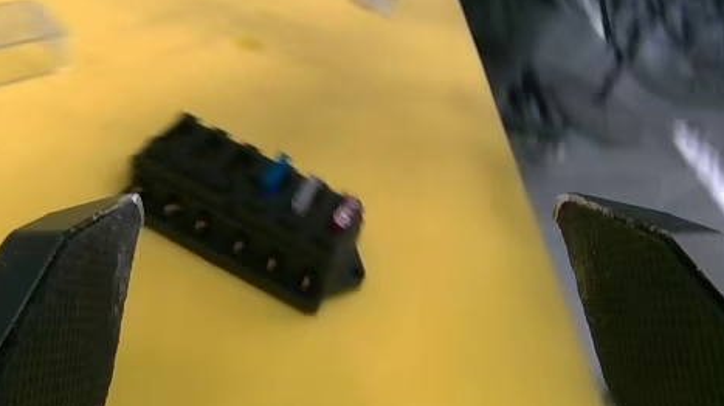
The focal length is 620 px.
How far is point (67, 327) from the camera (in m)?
0.07
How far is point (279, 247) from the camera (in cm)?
21.9
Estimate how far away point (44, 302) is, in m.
0.07
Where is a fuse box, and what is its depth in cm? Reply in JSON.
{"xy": [250, 211], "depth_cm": 22.1}
